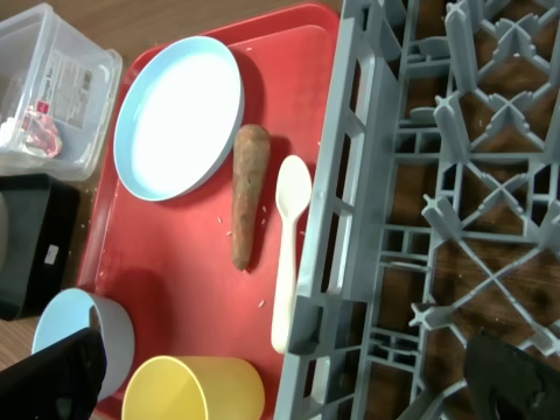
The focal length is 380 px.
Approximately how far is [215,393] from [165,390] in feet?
0.22

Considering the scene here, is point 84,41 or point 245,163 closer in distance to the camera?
point 245,163

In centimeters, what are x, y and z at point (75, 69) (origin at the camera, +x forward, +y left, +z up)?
(46.0, 24.9, 17.1)

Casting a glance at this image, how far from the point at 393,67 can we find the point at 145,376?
0.946ft

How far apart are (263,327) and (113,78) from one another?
1.278ft

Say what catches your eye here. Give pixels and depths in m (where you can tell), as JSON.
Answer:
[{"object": "crumpled red-and-white wrapper", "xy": [41, 117], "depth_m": 0.429}, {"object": "white tissue scrap", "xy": [9, 126]}]

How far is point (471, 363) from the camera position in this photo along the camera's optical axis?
0.301ft

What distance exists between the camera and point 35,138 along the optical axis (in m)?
0.43

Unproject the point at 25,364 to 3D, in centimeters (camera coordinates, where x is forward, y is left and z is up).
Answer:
(7.2, 4.8, -2.9)

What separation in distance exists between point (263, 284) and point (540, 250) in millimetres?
200

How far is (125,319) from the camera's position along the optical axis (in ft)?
1.27

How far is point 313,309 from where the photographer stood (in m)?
0.21

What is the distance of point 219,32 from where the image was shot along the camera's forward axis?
40.2 cm

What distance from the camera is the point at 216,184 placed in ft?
1.23

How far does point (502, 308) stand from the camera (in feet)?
0.75

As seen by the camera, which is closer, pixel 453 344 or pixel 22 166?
pixel 453 344

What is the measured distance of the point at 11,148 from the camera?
413 mm

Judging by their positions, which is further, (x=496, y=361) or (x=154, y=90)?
(x=154, y=90)
